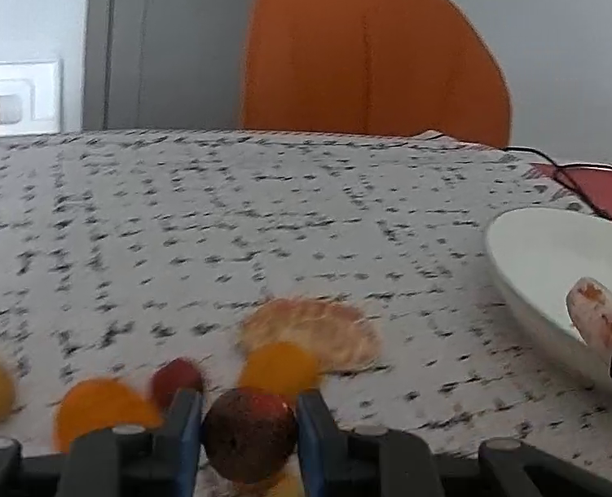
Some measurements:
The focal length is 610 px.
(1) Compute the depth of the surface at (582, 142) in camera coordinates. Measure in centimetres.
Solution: ~114.4 cm
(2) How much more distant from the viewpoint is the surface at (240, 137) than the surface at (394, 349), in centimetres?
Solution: ~25.4 cm
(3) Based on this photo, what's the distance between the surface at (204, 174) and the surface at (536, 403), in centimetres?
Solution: ~29.9 cm
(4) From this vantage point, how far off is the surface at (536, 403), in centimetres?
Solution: ~29.2 cm
